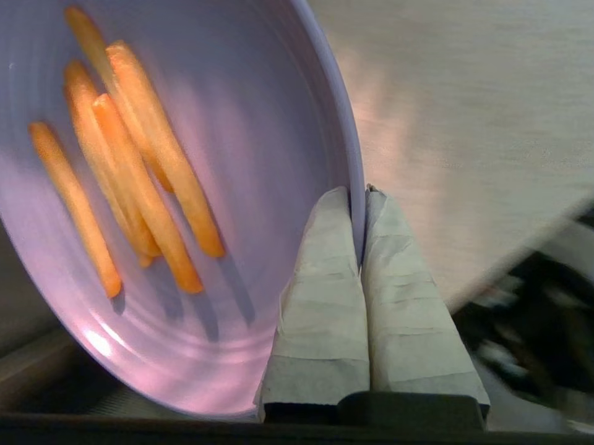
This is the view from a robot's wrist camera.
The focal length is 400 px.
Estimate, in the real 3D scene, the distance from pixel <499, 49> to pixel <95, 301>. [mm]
Approximately 247 mm

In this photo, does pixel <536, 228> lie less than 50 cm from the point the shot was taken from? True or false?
True

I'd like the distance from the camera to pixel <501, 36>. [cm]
Approximately 19.7 cm

